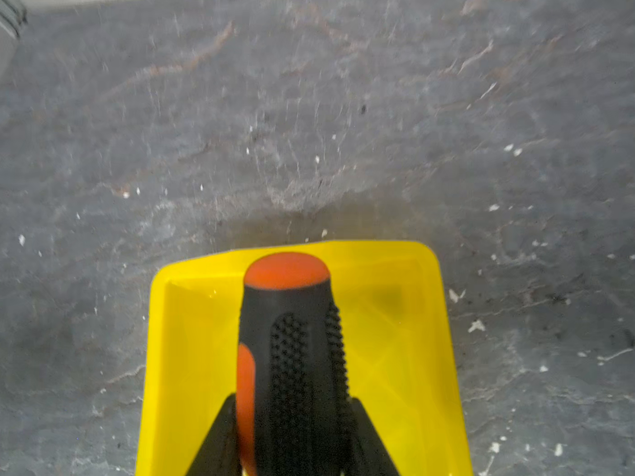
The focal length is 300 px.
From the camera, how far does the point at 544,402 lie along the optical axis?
0.215 m

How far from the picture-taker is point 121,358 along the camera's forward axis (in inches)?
10.47

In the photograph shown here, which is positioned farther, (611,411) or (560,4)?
(560,4)

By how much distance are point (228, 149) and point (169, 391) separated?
0.212 m

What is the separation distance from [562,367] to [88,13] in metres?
0.640

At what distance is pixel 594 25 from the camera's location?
29.1 cm

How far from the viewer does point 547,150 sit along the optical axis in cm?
26.4

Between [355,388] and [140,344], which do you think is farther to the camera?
[140,344]

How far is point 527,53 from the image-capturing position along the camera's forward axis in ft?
0.959

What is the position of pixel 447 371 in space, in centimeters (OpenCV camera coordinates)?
(6.7, 6.5, 16.4)

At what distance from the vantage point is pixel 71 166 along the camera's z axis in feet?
1.090

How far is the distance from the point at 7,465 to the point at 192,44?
0.433m

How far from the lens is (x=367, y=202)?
0.273m

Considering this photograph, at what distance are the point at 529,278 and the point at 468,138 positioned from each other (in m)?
0.120

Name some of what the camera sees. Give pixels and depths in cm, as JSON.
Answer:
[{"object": "bin", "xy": [397, 364], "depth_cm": 23.3}, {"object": "screwdriver", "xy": [293, 342], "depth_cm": 7.0}]

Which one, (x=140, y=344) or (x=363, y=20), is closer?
(x=140, y=344)

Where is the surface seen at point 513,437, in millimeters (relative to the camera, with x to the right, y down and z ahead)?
(131, 126, 213)

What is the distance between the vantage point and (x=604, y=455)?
0.204 metres
